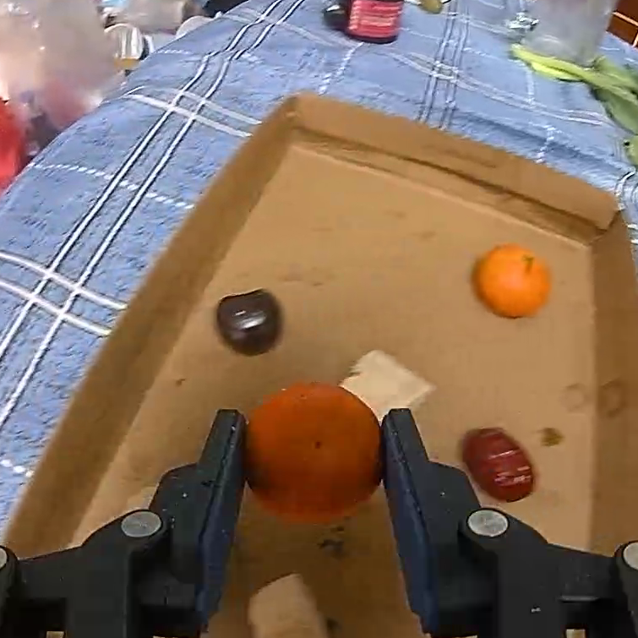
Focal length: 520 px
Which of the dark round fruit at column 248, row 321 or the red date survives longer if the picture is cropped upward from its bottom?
the dark round fruit
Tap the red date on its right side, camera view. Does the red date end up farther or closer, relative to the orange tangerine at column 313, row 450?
closer
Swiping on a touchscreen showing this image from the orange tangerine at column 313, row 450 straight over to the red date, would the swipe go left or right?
right
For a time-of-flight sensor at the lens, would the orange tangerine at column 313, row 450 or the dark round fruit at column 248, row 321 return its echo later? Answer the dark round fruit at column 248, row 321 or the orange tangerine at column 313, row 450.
the dark round fruit
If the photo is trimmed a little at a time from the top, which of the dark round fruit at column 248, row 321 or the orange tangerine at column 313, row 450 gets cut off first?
the dark round fruit
